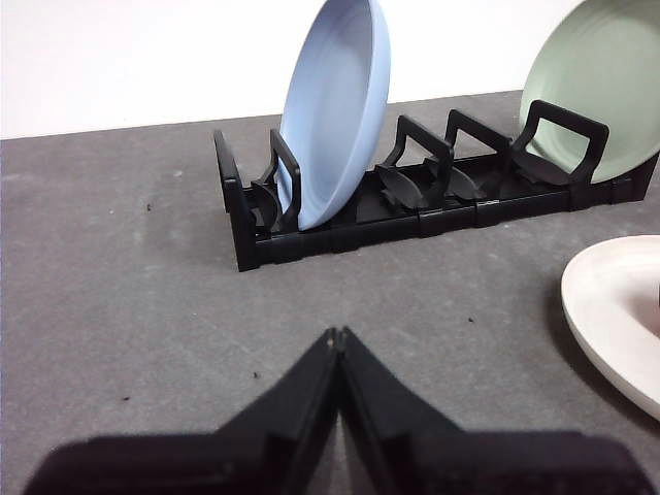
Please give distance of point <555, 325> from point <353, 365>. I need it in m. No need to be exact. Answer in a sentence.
My estimate is 0.26 meters.
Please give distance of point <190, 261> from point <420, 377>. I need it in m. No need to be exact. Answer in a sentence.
My estimate is 0.21 meters.
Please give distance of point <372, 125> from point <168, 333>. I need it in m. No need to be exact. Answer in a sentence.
My estimate is 0.19 meters.
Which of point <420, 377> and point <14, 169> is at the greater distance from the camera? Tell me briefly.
point <14, 169>
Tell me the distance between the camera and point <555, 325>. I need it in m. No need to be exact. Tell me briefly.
Around 0.31 meters.
